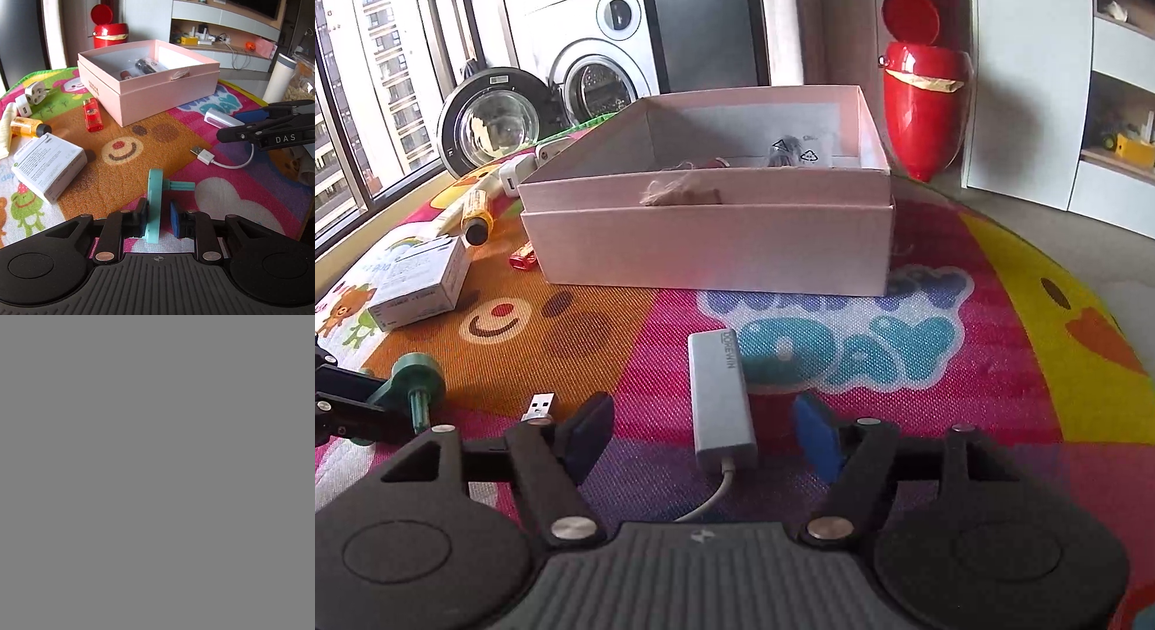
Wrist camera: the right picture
I'm curious how wide the grey adapter located at (721, 401) is. [m] Return JSON.
Answer: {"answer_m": 0.021}
How far off is the grey adapter located at (721, 401) from whoever took this picture, in m? Return JSON.
Answer: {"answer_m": 0.154}
